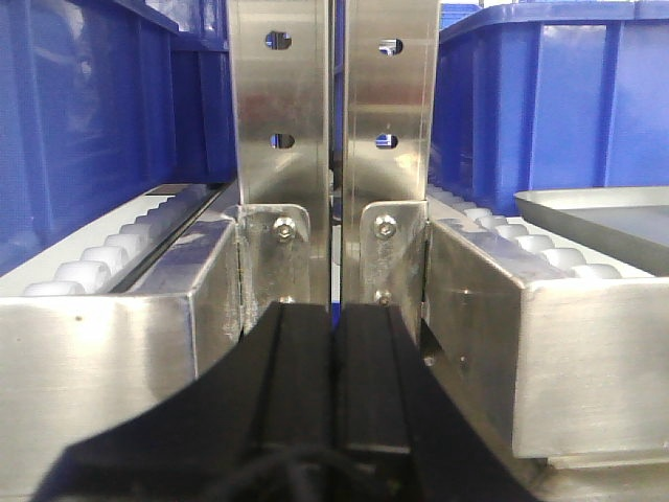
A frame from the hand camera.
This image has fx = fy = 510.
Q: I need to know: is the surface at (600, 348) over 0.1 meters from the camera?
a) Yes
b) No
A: a
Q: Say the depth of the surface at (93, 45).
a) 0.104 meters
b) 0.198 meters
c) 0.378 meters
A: c
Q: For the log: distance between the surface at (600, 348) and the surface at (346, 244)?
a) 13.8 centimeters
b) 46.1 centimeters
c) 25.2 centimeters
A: a
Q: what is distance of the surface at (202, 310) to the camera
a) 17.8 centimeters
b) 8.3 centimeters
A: a
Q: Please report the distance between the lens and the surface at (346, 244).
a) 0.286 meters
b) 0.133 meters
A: a
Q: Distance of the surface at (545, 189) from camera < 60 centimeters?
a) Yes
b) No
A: a
